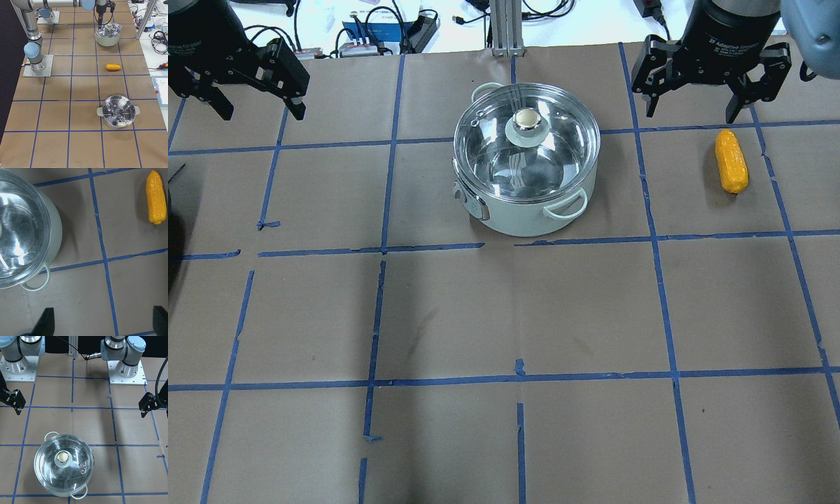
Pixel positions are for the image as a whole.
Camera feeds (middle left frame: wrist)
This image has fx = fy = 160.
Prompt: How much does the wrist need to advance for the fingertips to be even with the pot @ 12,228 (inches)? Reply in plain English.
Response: Depth-wise, along the approach, the pot @ 12,228 lies in front of the fingers by 10.3in.

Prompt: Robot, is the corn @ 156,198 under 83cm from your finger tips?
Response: Yes.

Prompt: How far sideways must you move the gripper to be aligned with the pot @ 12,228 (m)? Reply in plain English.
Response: The lateral offset of the pot @ 12,228 from the gripper fingertips is 0.211m left.

